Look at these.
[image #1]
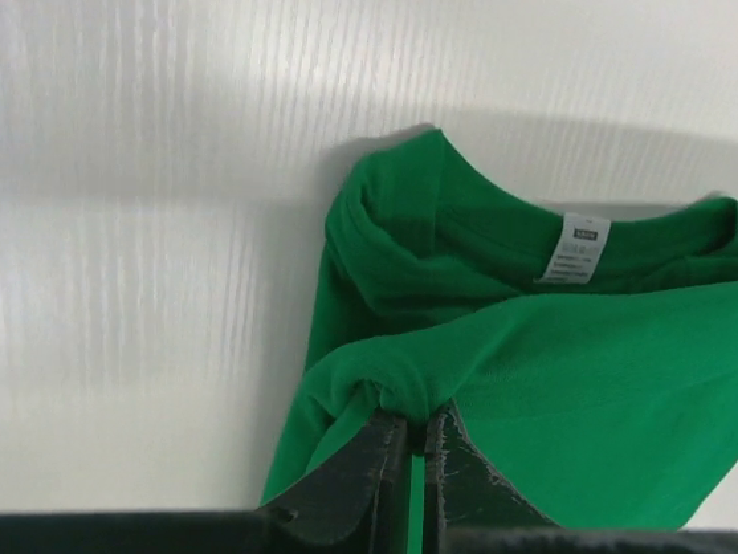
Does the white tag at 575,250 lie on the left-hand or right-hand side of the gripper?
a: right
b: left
a
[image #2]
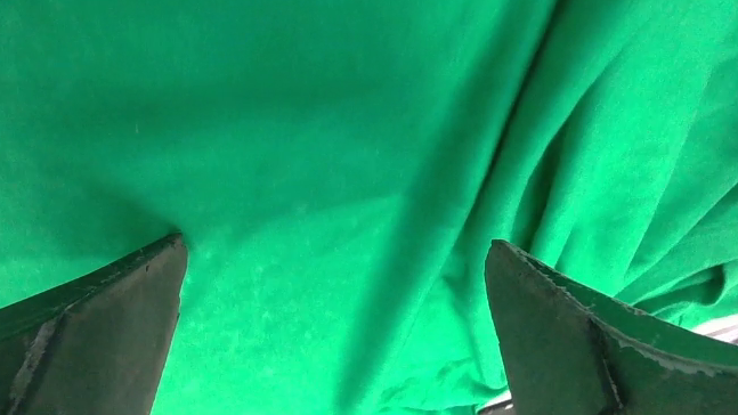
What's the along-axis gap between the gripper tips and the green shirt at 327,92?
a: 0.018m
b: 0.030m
a
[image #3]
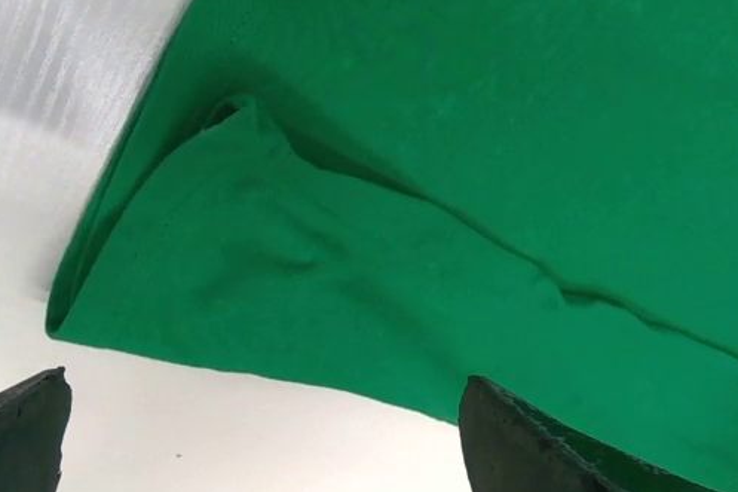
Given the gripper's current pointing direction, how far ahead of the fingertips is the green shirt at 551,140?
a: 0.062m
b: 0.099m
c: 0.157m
b
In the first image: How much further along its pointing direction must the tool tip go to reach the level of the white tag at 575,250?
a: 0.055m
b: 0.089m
b
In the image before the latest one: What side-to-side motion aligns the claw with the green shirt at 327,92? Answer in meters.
0.001m left
